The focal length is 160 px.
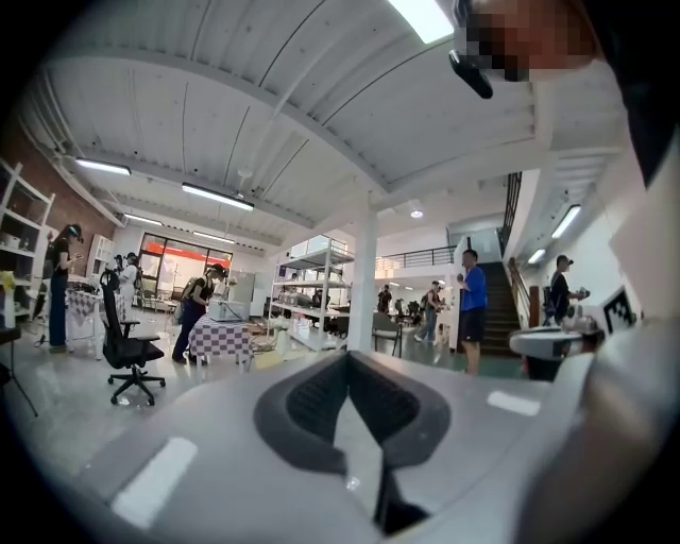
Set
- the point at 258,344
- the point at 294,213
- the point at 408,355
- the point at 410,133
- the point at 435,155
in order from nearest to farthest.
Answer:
the point at 410,133
the point at 435,155
the point at 258,344
the point at 408,355
the point at 294,213

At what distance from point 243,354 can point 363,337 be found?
150.5 centimetres

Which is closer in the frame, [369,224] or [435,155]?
[435,155]

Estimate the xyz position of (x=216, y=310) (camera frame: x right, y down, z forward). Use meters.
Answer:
(-1.604, 0.497, 1.674)

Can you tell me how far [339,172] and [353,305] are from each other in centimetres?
183.4

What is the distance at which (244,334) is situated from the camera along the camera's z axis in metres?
1.651

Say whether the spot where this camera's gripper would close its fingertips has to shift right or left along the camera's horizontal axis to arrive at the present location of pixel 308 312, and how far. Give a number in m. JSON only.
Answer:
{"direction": "left", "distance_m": 0.476}

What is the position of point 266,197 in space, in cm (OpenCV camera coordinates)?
(-140.7, -135.0, 258.6)

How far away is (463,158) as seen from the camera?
1.358 metres

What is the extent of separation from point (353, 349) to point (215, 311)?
1843mm

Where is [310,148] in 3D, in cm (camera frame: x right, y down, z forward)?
(-38.9, -145.4, 159.5)

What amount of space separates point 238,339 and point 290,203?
7.925 ft

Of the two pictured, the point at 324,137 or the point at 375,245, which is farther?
the point at 375,245

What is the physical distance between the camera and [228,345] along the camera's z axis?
1.515 metres

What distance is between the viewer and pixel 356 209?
2.476m

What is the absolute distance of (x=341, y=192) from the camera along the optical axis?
8.034 ft

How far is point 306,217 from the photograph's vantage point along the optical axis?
330.7 centimetres

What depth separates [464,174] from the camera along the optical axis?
1390 mm

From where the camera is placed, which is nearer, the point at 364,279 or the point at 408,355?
the point at 364,279

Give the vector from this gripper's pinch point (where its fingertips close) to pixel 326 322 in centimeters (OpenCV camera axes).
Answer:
(-34.3, 95.3, 294.1)

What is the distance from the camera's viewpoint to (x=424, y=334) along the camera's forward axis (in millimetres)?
3631

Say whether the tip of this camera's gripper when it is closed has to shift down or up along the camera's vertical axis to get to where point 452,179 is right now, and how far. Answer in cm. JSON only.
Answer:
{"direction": "up", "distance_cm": 112.9}

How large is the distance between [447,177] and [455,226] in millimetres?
7312

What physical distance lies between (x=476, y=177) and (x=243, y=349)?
337.8 cm

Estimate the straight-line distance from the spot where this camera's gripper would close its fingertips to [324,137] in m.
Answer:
1.817

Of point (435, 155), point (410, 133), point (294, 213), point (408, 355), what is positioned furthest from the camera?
point (294, 213)

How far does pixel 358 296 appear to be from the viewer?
2081mm
